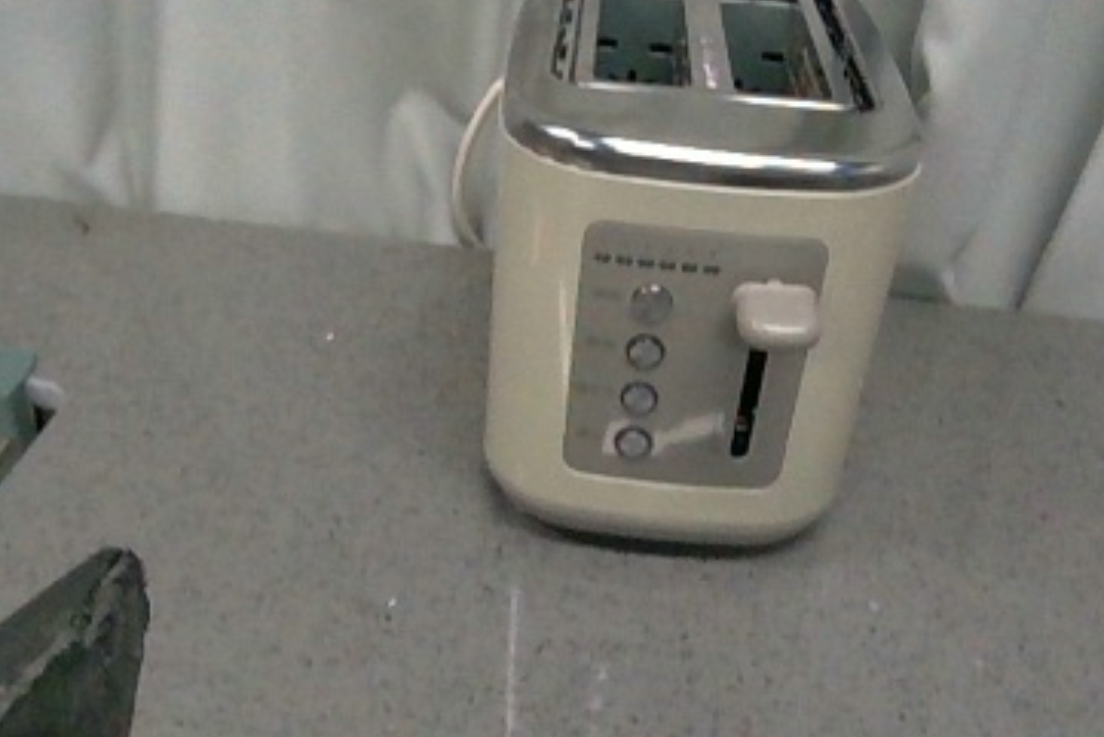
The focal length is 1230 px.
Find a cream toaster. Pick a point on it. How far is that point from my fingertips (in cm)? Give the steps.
Where the fingertips would meet: pixel (649, 585), depth ~ 10.2 cm
Cream toaster: pixel (704, 114), depth ~ 41.8 cm
Forward = object depth - fingertip depth = 41.8 - 10.2 = 31.6 cm
Right of the fingertips ~ 5.1 cm
Down from the fingertips ~ -10.4 cm
Total distance = sqrt(forward**2 + right**2 + down**2) = sqrt(31.6**2 + 5.1**2 + (-10.4)**2) = 33.7 cm
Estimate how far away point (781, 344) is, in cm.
39.8
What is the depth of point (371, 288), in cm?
66.5
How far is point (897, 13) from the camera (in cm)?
61.8
